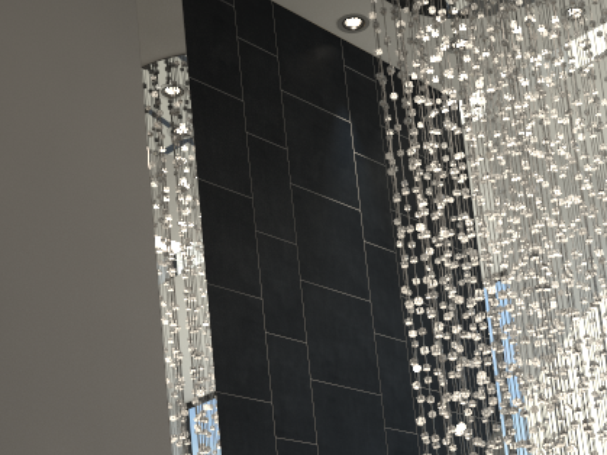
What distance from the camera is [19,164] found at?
5.82 m

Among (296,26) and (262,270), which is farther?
(296,26)

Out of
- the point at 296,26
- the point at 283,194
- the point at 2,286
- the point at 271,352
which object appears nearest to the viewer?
the point at 2,286

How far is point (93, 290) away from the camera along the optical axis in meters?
5.83

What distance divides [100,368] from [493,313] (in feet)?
6.89

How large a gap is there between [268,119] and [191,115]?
0.57 metres

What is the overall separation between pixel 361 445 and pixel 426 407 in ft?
2.22

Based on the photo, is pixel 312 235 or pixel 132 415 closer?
pixel 132 415

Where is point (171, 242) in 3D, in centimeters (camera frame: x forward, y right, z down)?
(628, -63, 9)

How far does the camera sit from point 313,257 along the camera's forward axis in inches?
276

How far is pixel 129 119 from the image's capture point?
21.0 ft

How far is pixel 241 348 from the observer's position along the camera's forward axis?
6347mm

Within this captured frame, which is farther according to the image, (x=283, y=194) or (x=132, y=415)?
(x=283, y=194)

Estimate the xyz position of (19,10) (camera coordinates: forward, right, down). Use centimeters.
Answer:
(617, -124, -92)

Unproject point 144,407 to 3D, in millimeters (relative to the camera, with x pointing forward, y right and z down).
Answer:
(5765, -725, 814)

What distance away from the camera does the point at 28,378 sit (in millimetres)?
5394

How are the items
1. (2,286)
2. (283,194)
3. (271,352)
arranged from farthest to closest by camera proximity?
(283,194) > (271,352) > (2,286)

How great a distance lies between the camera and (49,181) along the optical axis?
5.90 m

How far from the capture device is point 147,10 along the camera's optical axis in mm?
6776

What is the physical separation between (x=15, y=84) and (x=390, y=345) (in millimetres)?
2460

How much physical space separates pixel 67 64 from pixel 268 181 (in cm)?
123

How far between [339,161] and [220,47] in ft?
3.02

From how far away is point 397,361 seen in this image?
7.20 meters
